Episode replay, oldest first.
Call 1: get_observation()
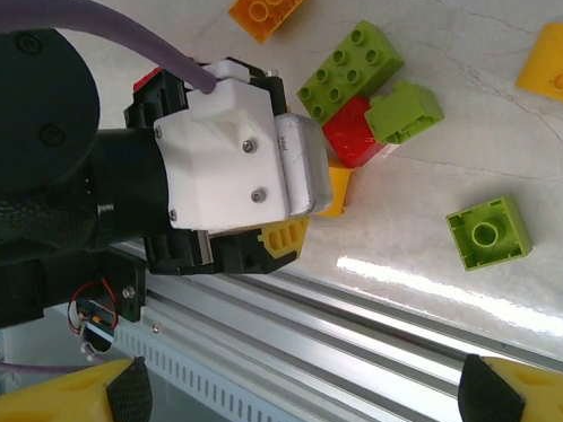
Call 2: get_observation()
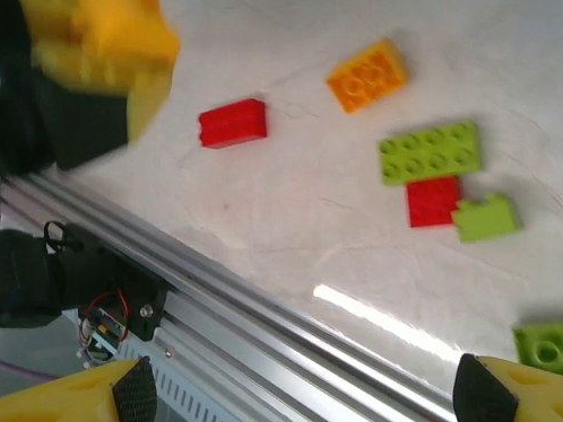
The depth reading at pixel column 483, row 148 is 28.1 centimetres.
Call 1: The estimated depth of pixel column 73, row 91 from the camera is 12.8 centimetres.
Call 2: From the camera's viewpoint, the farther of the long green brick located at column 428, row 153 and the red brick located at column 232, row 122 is the red brick.
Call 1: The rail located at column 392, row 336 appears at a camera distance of 29.2 centimetres.
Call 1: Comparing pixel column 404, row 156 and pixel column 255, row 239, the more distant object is pixel column 404, row 156.
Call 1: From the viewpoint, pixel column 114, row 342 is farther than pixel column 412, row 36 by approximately 25.7 centimetres.
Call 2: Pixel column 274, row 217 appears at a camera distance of 37.9 centimetres.
